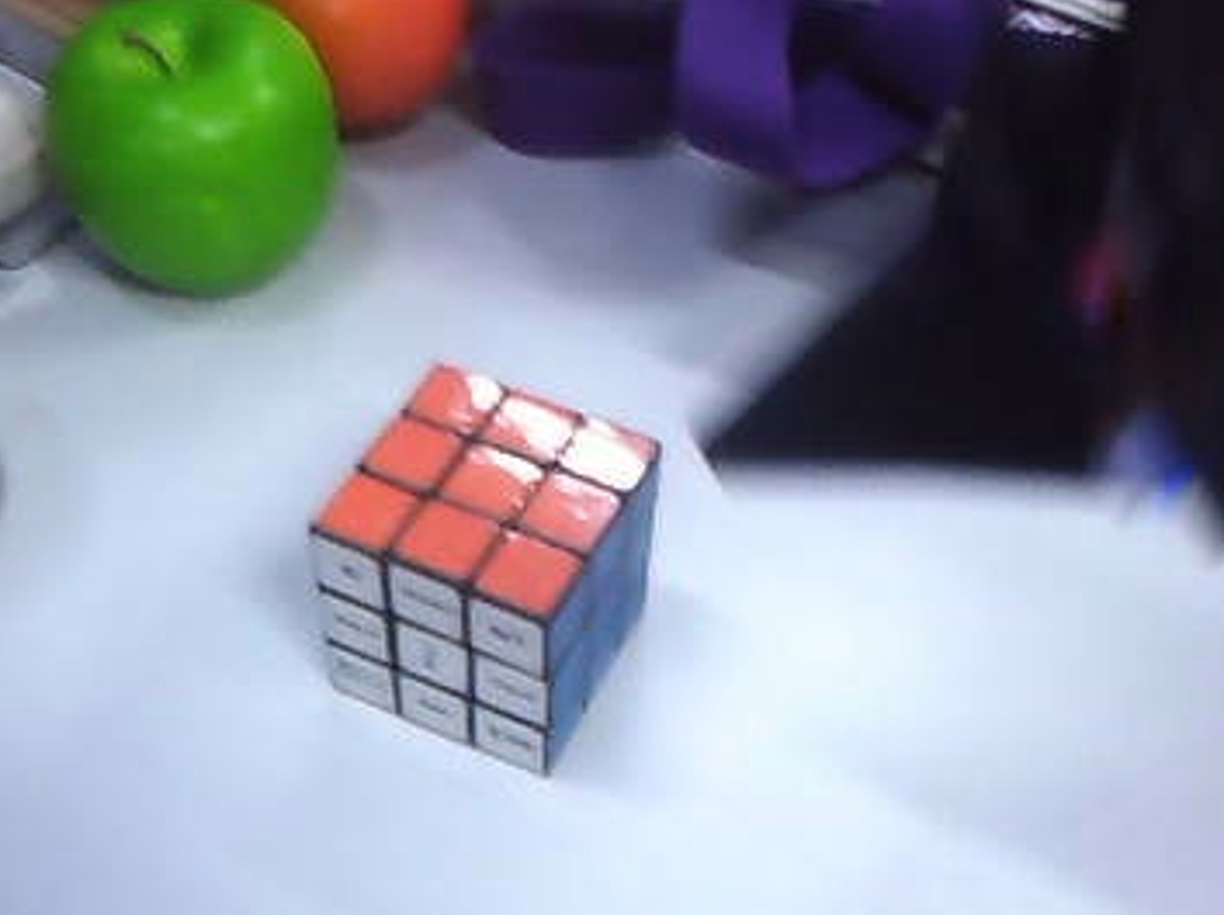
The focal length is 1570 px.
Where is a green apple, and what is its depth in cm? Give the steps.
Pixel: (188, 102)
Edges: (50, 142), (338, 142)
Size in the image = 338 − 50 = 288 px
Actual size ≈ 7.8 cm
Depth = focal length × actual size / size in the image = 1570 × 7.8 / 288 = 42.5 cm
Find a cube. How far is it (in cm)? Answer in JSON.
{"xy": [483, 538], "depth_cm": 32.8}
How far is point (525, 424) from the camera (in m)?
0.349
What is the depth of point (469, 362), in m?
0.448
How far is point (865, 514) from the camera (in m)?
0.408
